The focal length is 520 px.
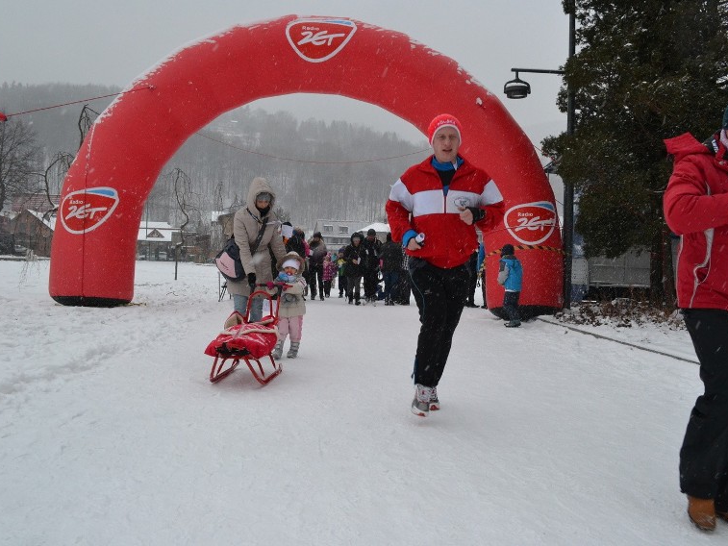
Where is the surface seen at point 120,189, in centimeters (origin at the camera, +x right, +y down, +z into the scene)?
(-431, -148, 944)

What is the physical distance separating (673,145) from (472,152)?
7615 mm

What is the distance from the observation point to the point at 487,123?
31.2 feet

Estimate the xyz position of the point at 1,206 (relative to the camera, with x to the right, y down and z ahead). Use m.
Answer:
(-24.01, -4.43, 35.54)

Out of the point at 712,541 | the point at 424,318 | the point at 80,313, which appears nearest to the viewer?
the point at 712,541

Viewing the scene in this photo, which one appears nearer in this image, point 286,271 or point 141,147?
point 286,271

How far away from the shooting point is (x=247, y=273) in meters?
5.14

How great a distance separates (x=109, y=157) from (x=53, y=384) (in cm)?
658

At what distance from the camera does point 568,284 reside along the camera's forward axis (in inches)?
377

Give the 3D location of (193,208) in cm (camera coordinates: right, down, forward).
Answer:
(-655, -250, 2041)

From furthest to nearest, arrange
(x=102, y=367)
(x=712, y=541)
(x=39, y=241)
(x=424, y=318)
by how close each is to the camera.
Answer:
1. (x=39, y=241)
2. (x=102, y=367)
3. (x=424, y=318)
4. (x=712, y=541)

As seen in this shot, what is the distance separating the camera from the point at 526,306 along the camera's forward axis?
910 centimetres

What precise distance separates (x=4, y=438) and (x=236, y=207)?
177 feet

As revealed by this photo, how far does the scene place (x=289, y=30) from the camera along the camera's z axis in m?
9.88

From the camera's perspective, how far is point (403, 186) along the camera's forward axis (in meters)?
3.31

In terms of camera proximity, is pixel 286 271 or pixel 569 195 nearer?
pixel 286 271

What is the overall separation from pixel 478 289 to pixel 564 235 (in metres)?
13.8

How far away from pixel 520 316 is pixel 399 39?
5.66 meters

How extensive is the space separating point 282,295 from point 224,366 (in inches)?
36.6

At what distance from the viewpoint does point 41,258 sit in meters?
26.6

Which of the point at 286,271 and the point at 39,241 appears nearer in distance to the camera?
the point at 286,271

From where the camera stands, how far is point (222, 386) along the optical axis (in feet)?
13.6

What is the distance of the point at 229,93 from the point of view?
33.1 feet
